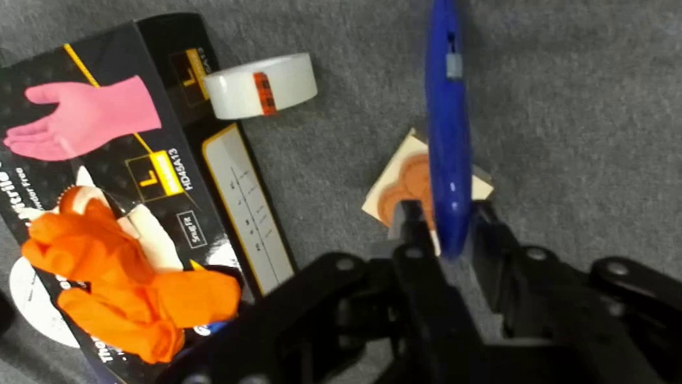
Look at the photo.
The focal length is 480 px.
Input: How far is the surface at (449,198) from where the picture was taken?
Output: 17.0 cm
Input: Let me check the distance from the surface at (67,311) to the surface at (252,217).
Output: 11.7 cm
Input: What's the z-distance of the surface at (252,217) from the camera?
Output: 27.6 cm
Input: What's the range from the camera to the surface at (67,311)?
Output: 28.1 cm
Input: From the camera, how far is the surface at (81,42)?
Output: 22.7 cm
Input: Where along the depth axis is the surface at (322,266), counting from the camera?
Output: 12.0 cm
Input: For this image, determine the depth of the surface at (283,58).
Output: 23.9 cm
